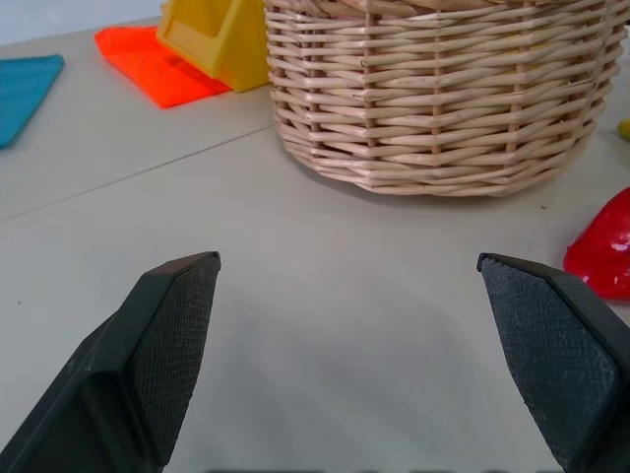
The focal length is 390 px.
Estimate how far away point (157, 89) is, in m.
0.351
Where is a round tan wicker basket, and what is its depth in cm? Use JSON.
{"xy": [437, 93], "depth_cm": 17.5}
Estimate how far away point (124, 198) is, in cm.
24.0
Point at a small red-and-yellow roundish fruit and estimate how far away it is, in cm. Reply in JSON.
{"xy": [606, 246], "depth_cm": 15.8}
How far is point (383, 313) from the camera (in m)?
0.163
